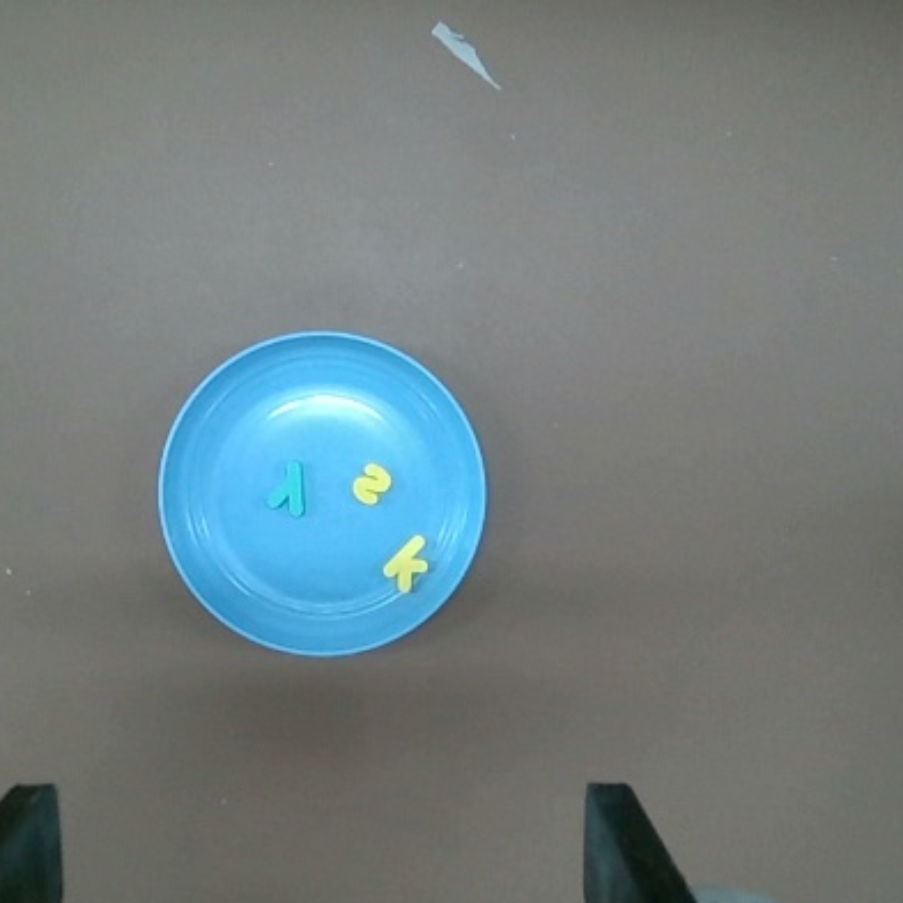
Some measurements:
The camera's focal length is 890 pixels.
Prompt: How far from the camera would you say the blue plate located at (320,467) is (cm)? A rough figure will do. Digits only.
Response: 56

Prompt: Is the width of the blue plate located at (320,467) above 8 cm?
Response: Yes.

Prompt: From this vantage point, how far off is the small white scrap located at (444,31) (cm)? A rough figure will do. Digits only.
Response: 55

